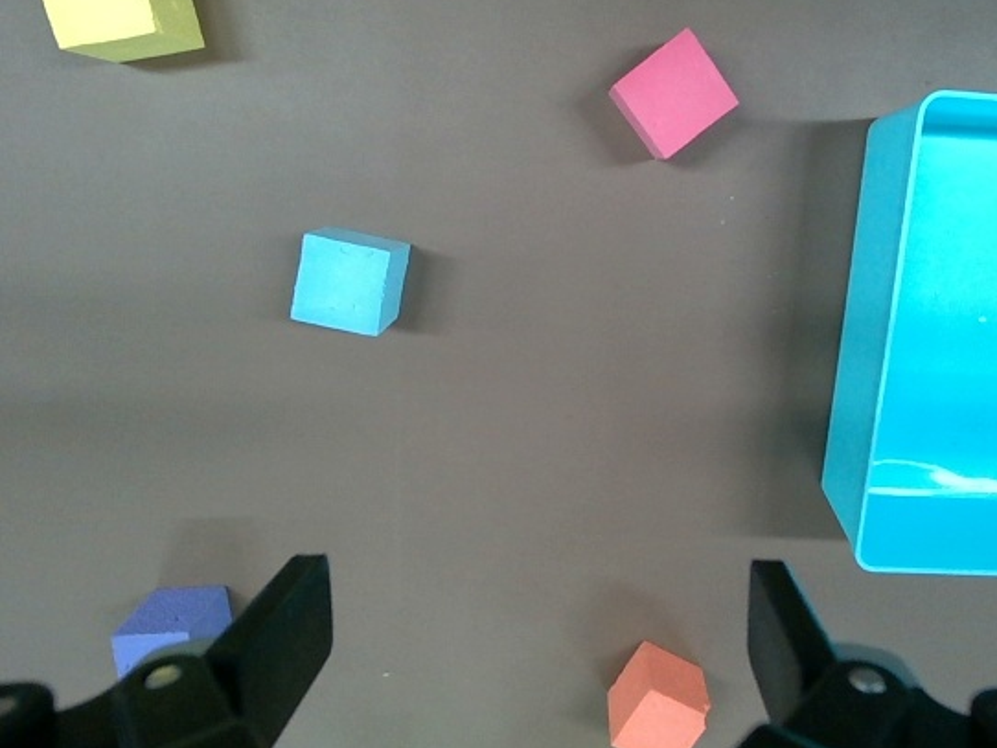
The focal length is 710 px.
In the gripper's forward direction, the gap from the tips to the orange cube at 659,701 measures 35 cm.
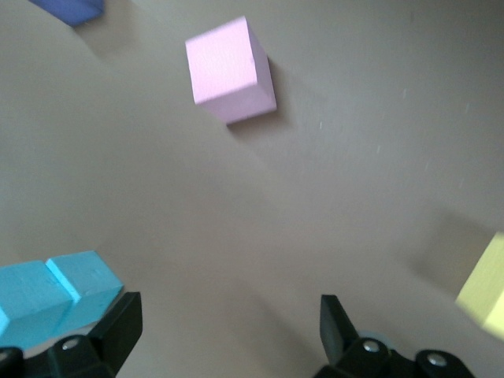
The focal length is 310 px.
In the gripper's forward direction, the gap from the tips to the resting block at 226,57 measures 12 cm.
